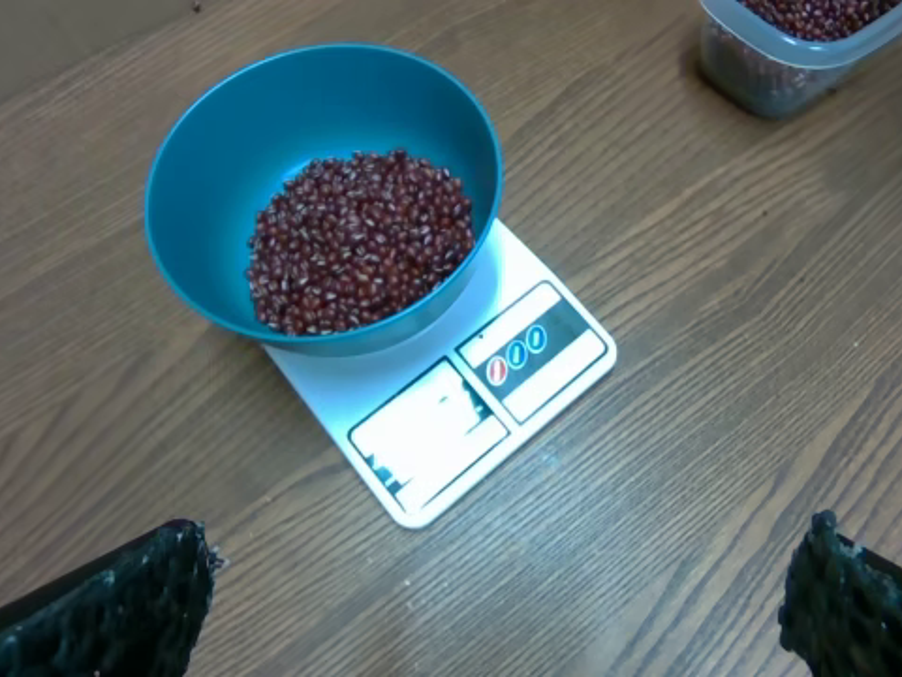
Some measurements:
- How much up or down, in tool terms, separates the jaws' aim from the blue bowl seen at [331, 100] in cm? Reply in plain English.
- Should be 4.3 cm up.
- distance camera the white scale seen at [433, 405]
Answer in cm. Reply in plain English.
- It's about 32.7 cm away.
- How much do the fingers need to go left or right to get in line with the blue bowl seen at [331, 100] in cm? Reply in plain English.
- From here, 9.8 cm to the left.
- How much further along its pointing direction must the tool tip go to reach the level of the blue bowl seen at [331, 100] in cm? Reply in plain English.
- Still 29.2 cm.
- Relative to my fingertips, how far to the side is the white scale seen at [433, 405] in cm? Reply in plain English.
- I'd say 3.9 cm to the left.
